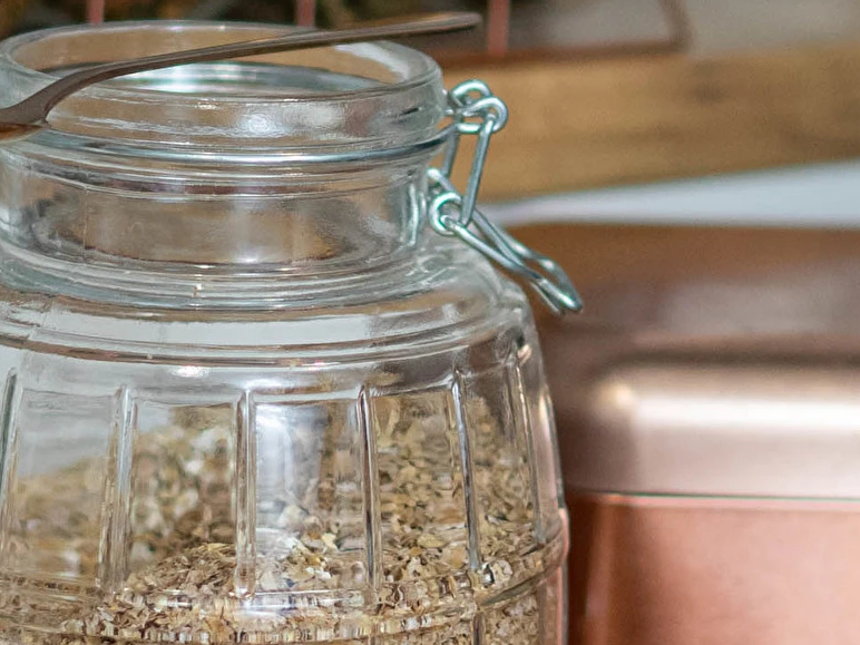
real distance the point at <401, 209> to the wire bail clasp @ <467, 203>: 2.0 cm
range the point at <32, 596> to the copper spoon @ <69, 84>: 10.5 cm
the copper spoon distance from lens: 71.0 cm
